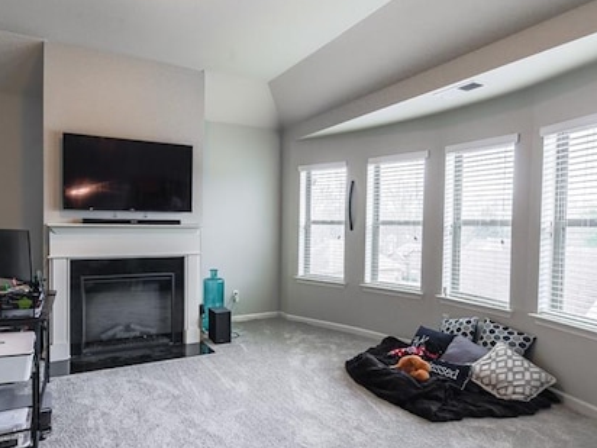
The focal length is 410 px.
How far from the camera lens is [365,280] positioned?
4878mm

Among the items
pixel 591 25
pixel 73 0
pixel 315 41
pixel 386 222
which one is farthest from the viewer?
pixel 386 222

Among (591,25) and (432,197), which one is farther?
(432,197)

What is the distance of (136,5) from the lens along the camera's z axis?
3150 mm

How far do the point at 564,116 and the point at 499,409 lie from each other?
2220 millimetres

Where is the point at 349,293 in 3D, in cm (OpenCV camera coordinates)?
(62, 86, 501)

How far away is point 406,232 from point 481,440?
92.8 inches

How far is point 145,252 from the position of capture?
163 inches

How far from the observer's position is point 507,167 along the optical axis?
3.72 meters

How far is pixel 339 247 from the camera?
5.18 meters

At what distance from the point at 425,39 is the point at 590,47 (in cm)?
111

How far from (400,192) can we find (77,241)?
342cm

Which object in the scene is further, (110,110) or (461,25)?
(110,110)

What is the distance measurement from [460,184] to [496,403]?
2.03 m

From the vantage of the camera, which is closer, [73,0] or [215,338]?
[73,0]

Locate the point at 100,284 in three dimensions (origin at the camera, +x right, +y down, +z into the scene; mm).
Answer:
(-2010, 619, 3963)

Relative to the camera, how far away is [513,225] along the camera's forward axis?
3.63 meters

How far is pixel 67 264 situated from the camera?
3.73m

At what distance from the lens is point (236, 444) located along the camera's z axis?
2396 mm

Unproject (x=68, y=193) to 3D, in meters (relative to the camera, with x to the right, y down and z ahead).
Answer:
(-2.17, -0.28, 3.69)

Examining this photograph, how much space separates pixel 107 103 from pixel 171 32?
971 millimetres

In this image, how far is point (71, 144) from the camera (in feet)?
12.1

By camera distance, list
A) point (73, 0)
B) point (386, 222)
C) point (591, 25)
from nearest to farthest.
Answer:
1. point (591, 25)
2. point (73, 0)
3. point (386, 222)
